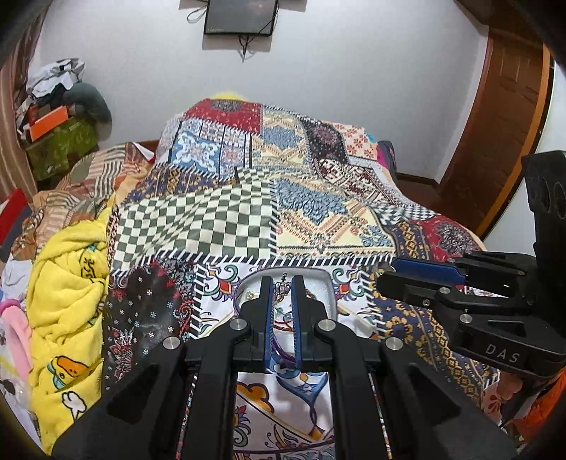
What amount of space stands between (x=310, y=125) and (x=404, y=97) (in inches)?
48.13

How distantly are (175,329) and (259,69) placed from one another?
1.407 meters

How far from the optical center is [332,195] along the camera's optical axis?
1.167ft

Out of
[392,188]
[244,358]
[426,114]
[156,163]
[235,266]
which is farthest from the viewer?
[426,114]

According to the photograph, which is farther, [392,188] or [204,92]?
[204,92]

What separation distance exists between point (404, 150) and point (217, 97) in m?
1.583

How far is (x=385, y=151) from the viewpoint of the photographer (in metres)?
1.445

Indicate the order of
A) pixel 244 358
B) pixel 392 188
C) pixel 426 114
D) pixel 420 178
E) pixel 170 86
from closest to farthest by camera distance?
pixel 244 358 < pixel 392 188 < pixel 170 86 < pixel 426 114 < pixel 420 178

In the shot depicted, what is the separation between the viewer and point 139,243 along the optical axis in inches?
10.24

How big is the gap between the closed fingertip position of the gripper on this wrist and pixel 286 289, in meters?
0.084

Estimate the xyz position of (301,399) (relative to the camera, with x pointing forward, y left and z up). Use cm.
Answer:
(14.1, -1.5, -14.5)

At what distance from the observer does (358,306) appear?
0.763ft

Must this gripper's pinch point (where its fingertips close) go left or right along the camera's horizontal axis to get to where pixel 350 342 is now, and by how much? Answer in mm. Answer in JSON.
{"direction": "right", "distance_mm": 24}

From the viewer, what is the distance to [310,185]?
0.410 metres

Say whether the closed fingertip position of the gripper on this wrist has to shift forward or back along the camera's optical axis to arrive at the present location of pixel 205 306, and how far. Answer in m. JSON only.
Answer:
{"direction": "forward", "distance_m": 0.068}

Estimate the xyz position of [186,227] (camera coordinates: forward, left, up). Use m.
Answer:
(0.244, 0.117, 0.000)

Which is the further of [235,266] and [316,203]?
[316,203]

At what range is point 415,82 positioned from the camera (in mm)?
1180

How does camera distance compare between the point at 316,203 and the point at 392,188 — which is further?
the point at 392,188

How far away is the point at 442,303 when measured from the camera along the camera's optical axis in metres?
0.087

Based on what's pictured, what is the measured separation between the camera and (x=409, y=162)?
1.743m

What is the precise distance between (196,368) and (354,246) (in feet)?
0.813

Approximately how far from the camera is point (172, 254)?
0.215 metres

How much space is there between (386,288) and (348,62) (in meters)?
1.532

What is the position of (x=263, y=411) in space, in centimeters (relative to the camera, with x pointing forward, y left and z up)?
(13.4, 1.7, -15.5)

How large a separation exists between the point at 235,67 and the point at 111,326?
140.1cm

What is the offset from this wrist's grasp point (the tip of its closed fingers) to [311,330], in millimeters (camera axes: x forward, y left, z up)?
(-54, -11, -4)
